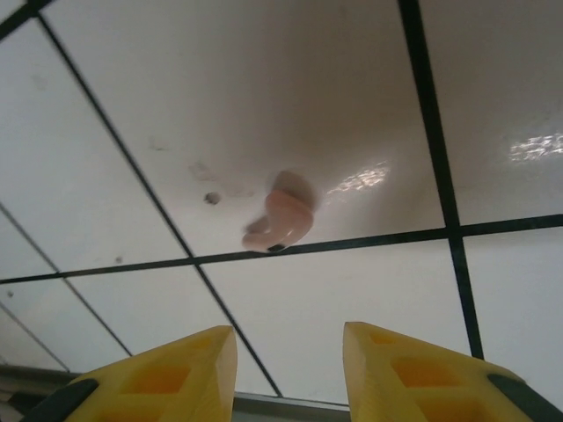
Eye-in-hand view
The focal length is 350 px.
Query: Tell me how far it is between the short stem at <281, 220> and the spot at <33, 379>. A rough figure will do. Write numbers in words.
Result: Three hundred sixty-five millimetres
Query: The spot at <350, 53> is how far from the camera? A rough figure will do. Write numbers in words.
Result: Eighty-three millimetres
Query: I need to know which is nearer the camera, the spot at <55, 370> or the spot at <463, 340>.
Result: The spot at <463, 340>
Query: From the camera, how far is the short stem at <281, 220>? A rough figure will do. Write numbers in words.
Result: One hundred twelve millimetres
